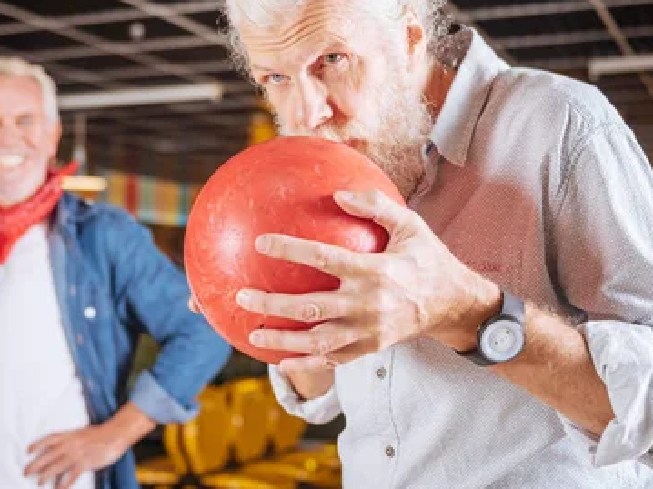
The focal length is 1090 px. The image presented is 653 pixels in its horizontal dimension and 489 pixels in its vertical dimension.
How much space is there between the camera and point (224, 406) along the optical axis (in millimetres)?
7603

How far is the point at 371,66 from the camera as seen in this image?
5.42 feet

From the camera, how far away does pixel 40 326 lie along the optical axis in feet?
9.50

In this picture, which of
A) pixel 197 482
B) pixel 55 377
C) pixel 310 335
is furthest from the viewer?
pixel 197 482

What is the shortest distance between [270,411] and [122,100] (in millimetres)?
2689

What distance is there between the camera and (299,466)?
26.2ft

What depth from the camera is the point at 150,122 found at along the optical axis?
1217 cm

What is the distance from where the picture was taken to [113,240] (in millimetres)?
3050

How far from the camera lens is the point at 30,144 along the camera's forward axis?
10.0 ft

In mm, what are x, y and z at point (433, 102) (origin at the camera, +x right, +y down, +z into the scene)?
(178, -236, 1814)

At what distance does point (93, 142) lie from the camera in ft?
44.5

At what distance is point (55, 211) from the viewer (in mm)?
3054

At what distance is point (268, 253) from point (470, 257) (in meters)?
0.50

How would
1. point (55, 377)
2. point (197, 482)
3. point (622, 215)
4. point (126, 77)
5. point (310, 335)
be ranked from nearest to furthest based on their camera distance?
point (310, 335) → point (622, 215) → point (55, 377) → point (197, 482) → point (126, 77)

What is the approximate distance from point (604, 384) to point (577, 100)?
42 cm

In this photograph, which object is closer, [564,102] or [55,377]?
[564,102]

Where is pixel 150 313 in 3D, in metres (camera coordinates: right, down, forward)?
(-0.50, 0.20, 3.08)

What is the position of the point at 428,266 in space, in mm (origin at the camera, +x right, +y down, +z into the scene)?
(106, 22, 1142)

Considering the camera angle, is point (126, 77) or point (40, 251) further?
point (126, 77)

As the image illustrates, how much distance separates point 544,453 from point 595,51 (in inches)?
296

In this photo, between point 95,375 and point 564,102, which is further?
point 95,375

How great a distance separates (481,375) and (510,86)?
17.2 inches

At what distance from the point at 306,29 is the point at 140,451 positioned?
23.6ft
